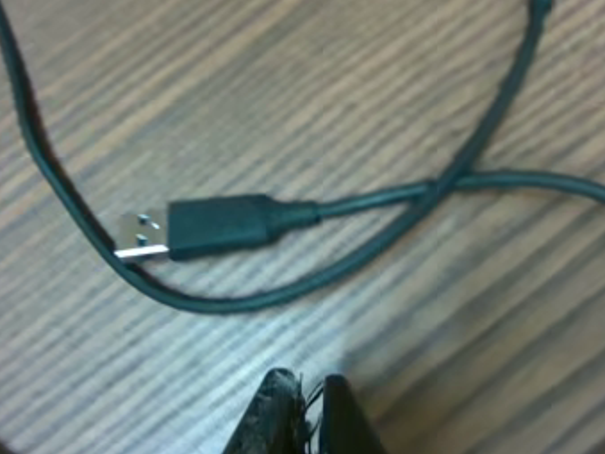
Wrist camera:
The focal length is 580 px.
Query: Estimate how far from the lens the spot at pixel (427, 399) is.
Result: I'd say 13.6 cm.
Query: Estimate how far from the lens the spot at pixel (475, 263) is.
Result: I'd say 14.1 cm.
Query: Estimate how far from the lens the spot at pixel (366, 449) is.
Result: I'd say 7.0 cm.
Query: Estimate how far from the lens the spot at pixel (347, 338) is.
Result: I'd say 14.2 cm.
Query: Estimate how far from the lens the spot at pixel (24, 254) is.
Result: I'd say 15.9 cm.
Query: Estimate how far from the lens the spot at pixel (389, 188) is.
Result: I'd say 14.7 cm.
